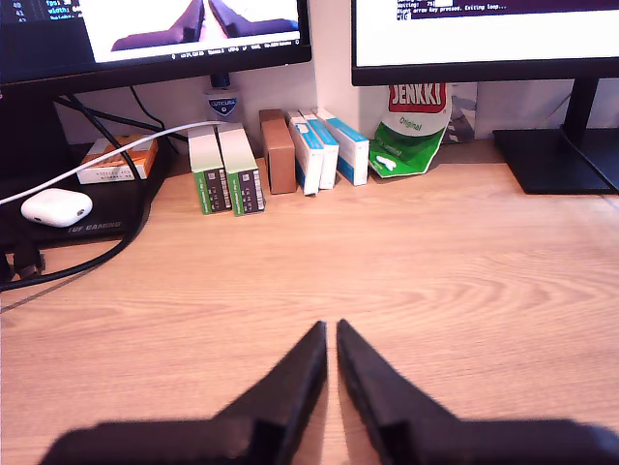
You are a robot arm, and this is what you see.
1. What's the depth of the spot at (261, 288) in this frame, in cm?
35.2
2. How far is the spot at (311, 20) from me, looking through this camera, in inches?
21.0
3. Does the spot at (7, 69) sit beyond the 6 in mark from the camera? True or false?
True.
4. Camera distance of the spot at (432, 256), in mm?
377
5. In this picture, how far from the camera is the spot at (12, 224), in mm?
425
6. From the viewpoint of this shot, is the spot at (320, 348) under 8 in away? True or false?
True.
